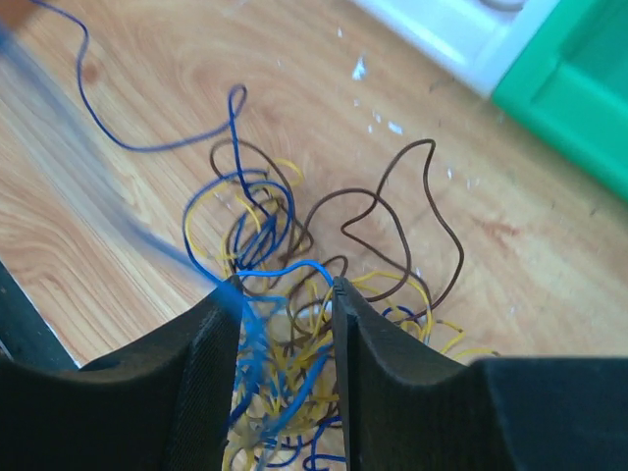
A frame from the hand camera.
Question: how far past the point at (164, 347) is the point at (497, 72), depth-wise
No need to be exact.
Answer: 106 mm.

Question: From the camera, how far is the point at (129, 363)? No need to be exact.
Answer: 73 mm.

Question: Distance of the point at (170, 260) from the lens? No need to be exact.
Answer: 230 mm.

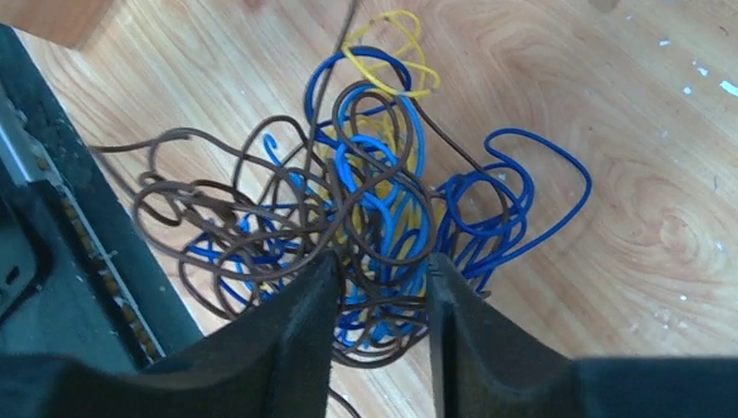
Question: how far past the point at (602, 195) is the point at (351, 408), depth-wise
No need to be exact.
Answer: 31 mm.

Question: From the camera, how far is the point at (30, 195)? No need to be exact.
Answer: 296 mm.

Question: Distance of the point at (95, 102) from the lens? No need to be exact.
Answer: 285 mm.

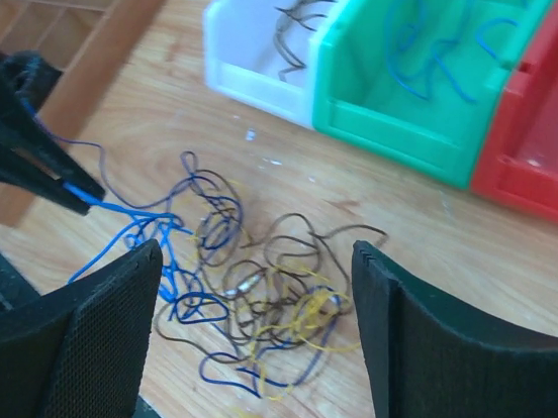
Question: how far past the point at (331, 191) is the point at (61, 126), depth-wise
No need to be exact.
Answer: 125 mm.

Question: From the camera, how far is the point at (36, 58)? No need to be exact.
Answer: 442 mm.

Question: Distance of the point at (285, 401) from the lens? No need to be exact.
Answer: 292 mm.

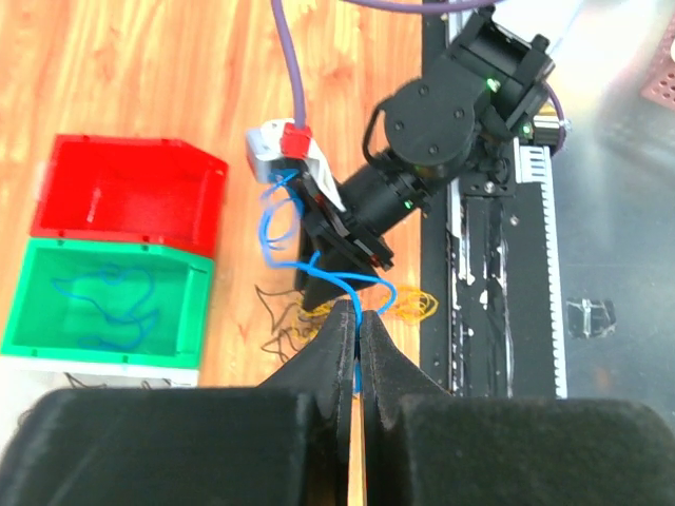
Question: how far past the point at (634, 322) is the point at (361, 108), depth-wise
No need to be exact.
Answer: 84 mm.

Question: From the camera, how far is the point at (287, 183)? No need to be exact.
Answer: 372 mm.

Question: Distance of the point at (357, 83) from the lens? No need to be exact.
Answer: 613 mm.

